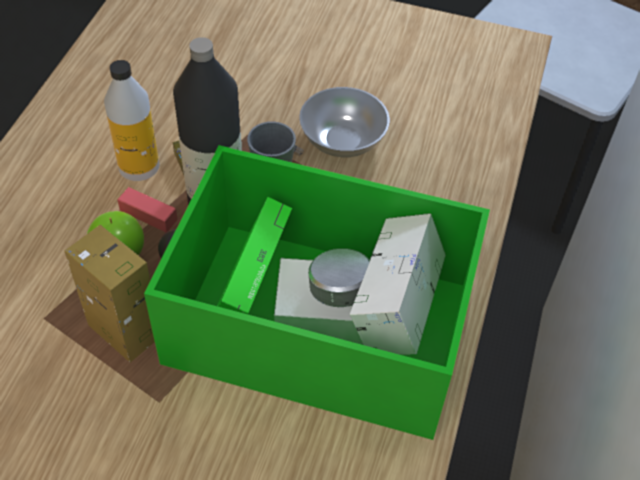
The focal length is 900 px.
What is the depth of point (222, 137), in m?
1.242
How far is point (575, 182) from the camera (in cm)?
231.2
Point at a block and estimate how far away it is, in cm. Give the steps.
Pixel: (147, 209)
Endpoints: (142, 221), (152, 198)
Apparent span = sqrt((152 - 142)^2 + (221 - 198)^2) = 25 px
Physical span: about 3.8 cm
Distance = focal length * physical span / apparent span = 900 * 3.8 / 25 = 136.8 cm
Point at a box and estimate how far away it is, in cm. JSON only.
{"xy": [112, 291], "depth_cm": 109.4}
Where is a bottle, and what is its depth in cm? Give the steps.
Pixel: (205, 112)
Endpoints: (177, 123), (239, 114)
Apparent span = sqrt((239 - 177)^2 + (123 - 114)^2) = 63 px
Physical span: about 8.6 cm
Distance = focal length * physical span / apparent span = 900 * 8.6 / 63 = 122.9 cm
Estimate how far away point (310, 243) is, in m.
1.345
